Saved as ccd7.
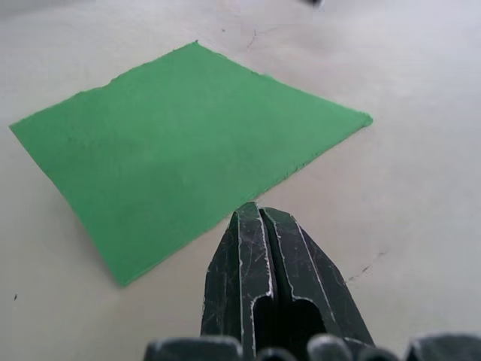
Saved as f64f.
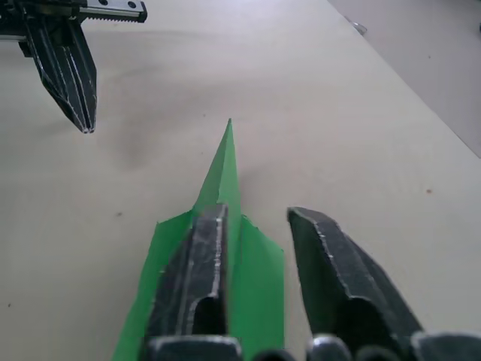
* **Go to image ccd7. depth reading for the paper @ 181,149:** 14 centimeters.
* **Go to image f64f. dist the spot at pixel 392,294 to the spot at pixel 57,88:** 19 centimeters.
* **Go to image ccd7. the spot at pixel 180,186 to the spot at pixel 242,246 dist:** 7 centimeters.
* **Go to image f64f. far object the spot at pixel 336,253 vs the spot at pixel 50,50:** The spot at pixel 50,50.
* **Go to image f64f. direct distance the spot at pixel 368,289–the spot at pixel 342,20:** 40 centimeters.
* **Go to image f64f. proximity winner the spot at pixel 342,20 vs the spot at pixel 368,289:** The spot at pixel 368,289.
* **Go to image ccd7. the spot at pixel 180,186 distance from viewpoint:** 13 centimeters.
